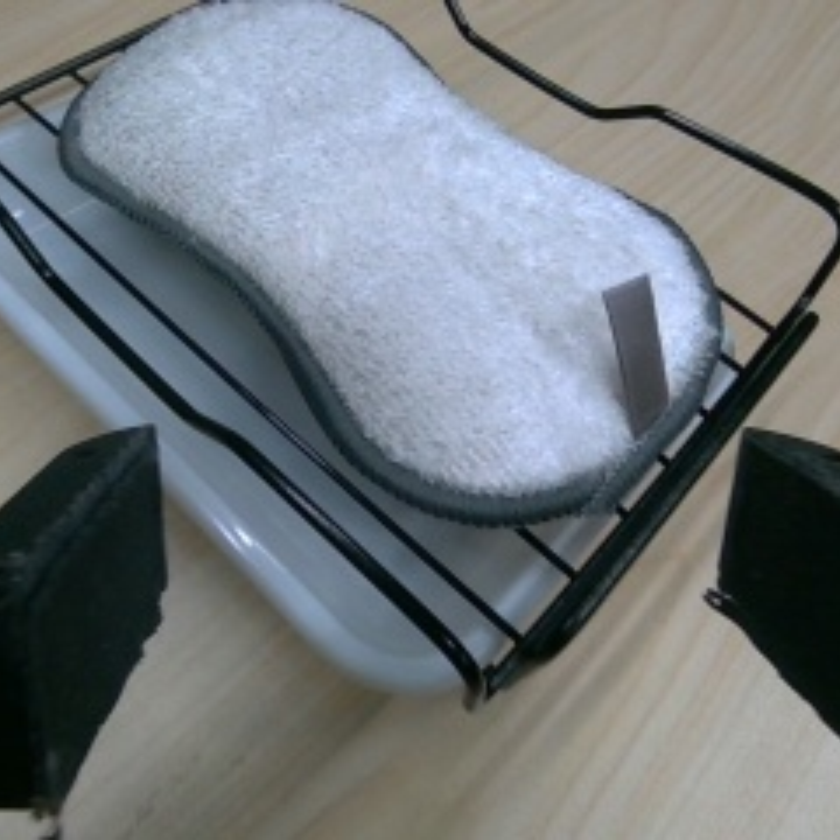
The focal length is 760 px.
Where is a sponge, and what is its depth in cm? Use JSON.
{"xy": [421, 253], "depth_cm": 16.5}
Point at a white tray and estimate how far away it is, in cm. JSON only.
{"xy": [348, 621], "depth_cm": 14.2}
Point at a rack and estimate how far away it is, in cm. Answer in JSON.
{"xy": [495, 617], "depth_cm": 15.3}
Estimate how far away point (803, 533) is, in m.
0.083
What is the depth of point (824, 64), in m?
0.311
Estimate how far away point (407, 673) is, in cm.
13.8
